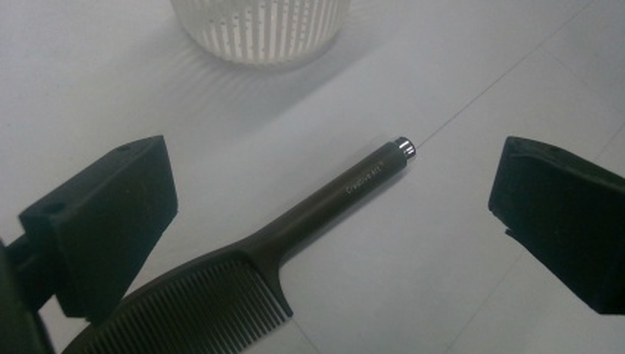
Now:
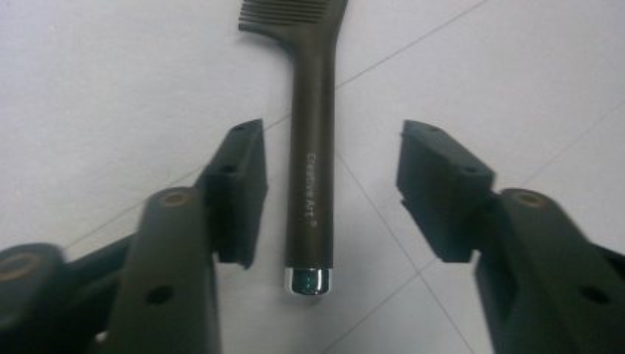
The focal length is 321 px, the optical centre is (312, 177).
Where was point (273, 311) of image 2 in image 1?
out of view
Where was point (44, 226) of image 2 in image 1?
out of view
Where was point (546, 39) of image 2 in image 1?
[468, 181]
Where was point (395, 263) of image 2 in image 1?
out of view
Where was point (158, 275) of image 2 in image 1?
on the gripper
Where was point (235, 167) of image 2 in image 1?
on the gripper
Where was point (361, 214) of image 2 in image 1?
out of view
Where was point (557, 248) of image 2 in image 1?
on the gripper
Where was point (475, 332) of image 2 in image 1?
out of view
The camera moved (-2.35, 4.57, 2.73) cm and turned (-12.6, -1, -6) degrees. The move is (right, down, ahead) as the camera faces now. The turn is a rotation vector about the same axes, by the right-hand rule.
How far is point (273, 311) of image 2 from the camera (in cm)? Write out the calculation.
Match in image 1: out of view, so can't triangulate
Estimated depth ≈ 13.3 cm
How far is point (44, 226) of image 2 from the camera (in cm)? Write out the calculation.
Match in image 1: out of view, so can't triangulate
Estimated depth ≈ 12.3 cm
